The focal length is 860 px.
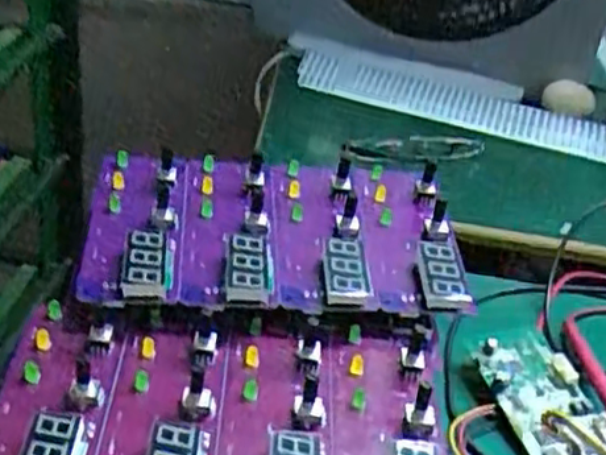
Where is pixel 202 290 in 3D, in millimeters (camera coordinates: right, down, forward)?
(-47, 30, 402)

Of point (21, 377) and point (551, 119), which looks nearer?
point (21, 377)

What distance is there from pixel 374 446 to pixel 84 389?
0.12 meters

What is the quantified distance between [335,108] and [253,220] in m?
0.51

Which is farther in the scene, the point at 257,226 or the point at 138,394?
the point at 257,226

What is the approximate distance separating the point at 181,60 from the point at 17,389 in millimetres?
863

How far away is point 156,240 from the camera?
1.351ft

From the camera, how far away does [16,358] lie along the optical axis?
0.38 m

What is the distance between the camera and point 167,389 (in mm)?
371

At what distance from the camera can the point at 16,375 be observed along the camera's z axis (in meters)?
0.37

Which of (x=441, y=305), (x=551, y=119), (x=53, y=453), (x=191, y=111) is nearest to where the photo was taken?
(x=53, y=453)

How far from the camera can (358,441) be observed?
14.20 inches

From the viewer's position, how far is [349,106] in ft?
3.02

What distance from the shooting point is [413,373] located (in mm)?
390

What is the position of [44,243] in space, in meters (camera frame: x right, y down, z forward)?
(-0.300, 0.018, 0.986)

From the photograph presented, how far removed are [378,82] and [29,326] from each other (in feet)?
2.17

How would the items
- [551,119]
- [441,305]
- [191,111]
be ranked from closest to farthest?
[441,305] → [551,119] → [191,111]

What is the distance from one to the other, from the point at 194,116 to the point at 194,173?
724mm

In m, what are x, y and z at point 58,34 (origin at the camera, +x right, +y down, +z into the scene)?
(-0.244, -0.192, 0.852)

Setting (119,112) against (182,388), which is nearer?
(182,388)

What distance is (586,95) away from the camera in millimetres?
894

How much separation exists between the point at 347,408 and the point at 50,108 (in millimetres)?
640

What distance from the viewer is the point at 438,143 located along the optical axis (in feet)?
2.69
